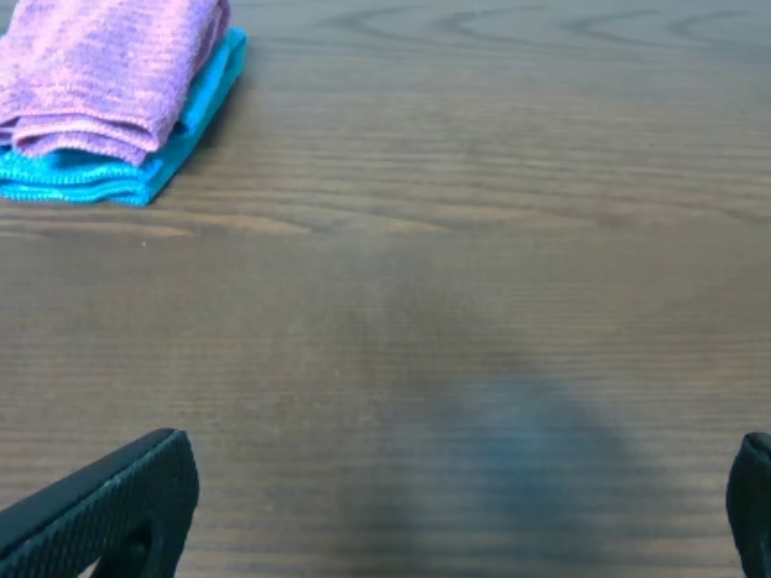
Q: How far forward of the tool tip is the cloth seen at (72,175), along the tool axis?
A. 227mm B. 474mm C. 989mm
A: A.
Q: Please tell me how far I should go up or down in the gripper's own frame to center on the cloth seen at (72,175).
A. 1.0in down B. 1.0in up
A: A.
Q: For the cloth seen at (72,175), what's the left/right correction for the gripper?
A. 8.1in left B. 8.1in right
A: A.
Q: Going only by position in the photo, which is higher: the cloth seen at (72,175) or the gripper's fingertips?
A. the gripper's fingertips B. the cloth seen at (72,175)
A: B.
